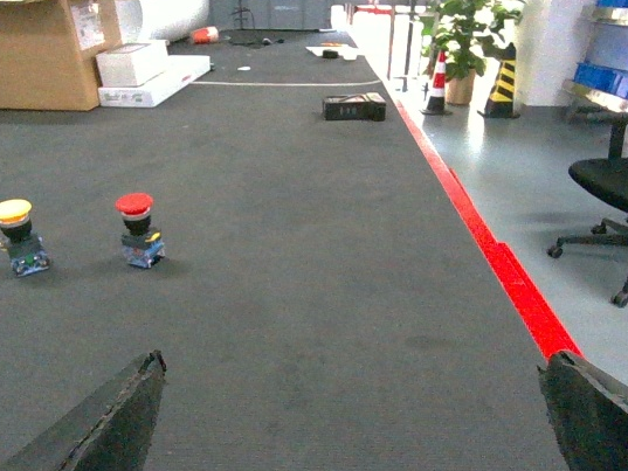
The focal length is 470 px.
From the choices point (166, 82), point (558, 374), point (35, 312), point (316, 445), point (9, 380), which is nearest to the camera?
point (558, 374)

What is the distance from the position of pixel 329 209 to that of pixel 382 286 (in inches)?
8.17

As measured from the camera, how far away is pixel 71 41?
42.17 inches

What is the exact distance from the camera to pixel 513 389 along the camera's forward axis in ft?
1.255

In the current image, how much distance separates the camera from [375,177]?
0.810m

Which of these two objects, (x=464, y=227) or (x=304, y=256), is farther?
(x=464, y=227)

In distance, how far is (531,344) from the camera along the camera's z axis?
17.02 inches

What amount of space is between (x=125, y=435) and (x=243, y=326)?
37.0 cm

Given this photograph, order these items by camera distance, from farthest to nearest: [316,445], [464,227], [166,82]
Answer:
[166,82], [464,227], [316,445]

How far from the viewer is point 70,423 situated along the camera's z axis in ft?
0.242

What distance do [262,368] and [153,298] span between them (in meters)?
0.157

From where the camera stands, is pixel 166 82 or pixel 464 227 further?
pixel 166 82

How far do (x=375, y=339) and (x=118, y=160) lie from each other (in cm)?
63.7

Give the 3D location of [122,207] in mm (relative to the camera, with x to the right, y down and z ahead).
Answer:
(-203, -30, 498)

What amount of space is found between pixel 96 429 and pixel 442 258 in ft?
1.747

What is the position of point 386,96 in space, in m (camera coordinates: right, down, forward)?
(0.199, -0.383, 1.317)

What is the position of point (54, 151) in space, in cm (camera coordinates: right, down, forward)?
(-49.6, -16.1, 89.8)

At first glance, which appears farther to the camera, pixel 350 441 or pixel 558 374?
pixel 350 441

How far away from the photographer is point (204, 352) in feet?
1.358

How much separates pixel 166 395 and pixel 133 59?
3.343 ft

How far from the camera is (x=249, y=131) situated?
102.5 cm

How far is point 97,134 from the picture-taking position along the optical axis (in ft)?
3.251

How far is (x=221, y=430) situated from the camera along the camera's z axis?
34.1 centimetres
